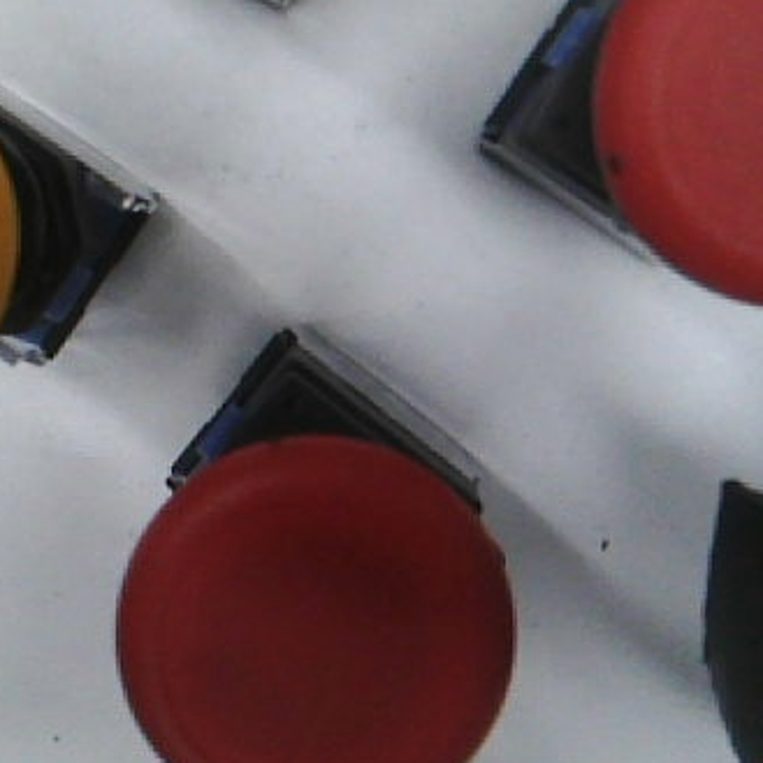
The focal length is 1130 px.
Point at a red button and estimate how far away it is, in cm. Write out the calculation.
Position in the image: (314, 622)
Endpoints: (119, 631), (513, 631)
Size in pixels = 513 − 119 = 394 px
Real size ≈ 3.8 cm
Distance from the camera = focal length × real size ÷ size in pixels = 1130 × 3.8 ÷ 394 = 10.9 cm
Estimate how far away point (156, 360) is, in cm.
18.0
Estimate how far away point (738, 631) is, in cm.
10.1
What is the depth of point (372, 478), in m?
0.11
